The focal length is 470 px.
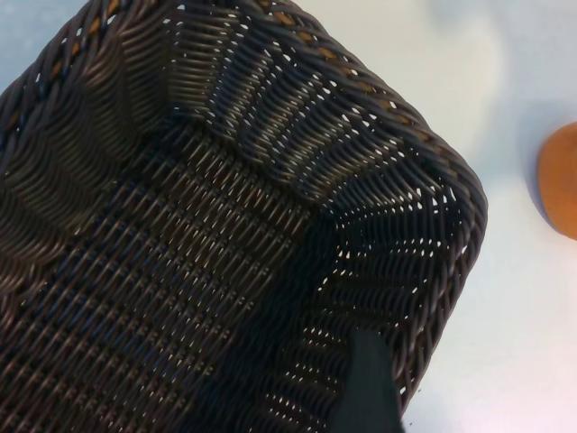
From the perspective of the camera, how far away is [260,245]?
0.686 ft

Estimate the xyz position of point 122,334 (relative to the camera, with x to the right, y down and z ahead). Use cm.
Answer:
(-6.9, 5.2, 19.0)

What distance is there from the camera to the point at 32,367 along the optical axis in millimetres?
180

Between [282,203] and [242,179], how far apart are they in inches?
0.83

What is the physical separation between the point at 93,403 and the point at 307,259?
0.104 metres

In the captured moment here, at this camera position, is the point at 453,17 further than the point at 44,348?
Yes

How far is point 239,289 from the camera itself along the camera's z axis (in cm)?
20.7

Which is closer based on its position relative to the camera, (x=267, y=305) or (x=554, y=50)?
(x=267, y=305)

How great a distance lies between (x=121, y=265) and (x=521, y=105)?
0.771 feet

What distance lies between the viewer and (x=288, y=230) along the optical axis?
21.1 centimetres

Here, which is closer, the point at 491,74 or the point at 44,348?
the point at 44,348

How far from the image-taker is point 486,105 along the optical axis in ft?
0.887

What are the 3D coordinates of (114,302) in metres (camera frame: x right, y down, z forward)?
(-0.072, 0.039, 0.190)

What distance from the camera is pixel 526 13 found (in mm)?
281

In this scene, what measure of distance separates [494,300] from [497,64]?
5.35 inches

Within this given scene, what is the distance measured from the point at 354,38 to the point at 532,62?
0.120 m

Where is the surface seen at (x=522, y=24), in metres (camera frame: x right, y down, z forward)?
(0.135, -0.106, 0.278)

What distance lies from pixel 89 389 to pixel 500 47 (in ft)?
0.888

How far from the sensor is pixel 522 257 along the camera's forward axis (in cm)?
27.8

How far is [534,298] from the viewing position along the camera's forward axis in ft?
0.900

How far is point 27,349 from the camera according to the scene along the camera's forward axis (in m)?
0.179
